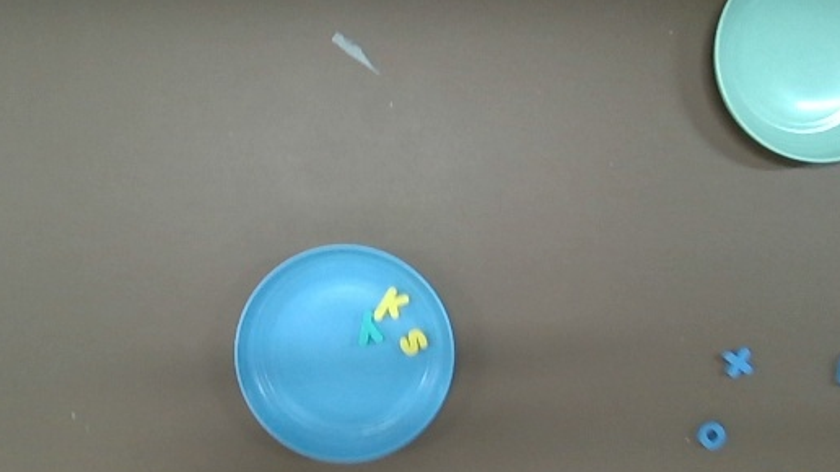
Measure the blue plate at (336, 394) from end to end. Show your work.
Physical span ≈ 19.9 cm
Endpoints: (235, 354), (455, 354)
Span in pixels = 455 − 235 = 220 px
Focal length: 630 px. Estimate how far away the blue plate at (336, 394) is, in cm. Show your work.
Depth = focal length × physical span / span in pixels = 630 × 19.9 / 220 = 57.0 cm
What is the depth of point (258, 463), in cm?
59.8
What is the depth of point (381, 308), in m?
0.58
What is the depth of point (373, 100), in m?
0.58
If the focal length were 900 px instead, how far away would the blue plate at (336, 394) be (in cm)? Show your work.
Depth = focal length × physical span / span in pixels = 900 × 19.9 / 220 = 81.4 cm
